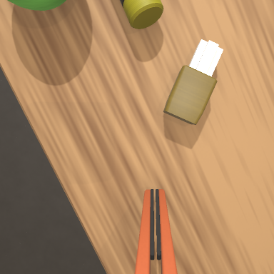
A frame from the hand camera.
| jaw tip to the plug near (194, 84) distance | 5.8 centimeters |
